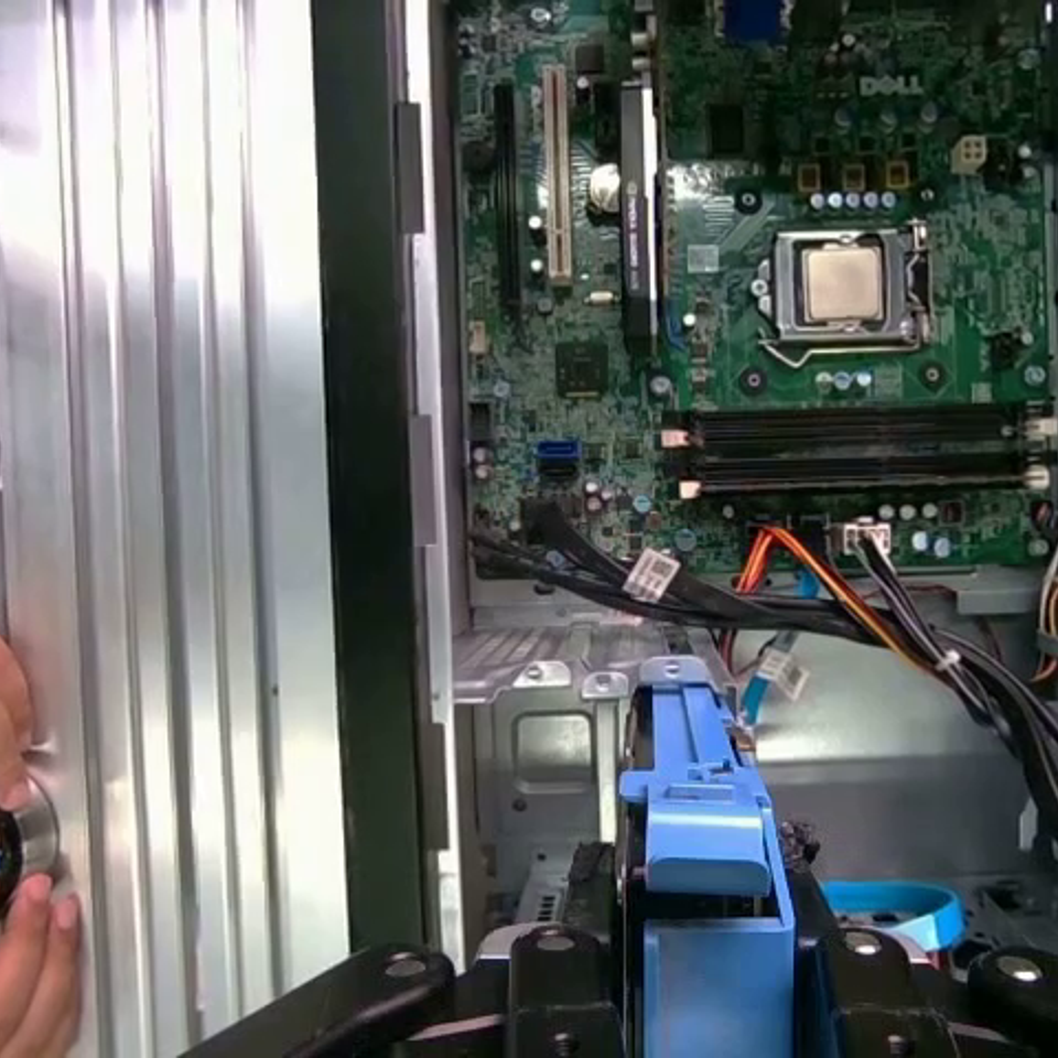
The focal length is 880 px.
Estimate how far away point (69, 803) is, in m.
0.39
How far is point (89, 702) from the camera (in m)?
0.39
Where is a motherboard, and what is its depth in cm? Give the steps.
Location: (754, 230)
Edge pixels: (462, 288), (1044, 278)
Span in pixels = √((1044 - 462)² + (288 - 278)²) = 582 px
Actual span ≈ 24.4 cm
Depth = focal length × actual span / span in pixels = 880 × 24.4 / 582 = 36.9 cm
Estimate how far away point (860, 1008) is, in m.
0.09
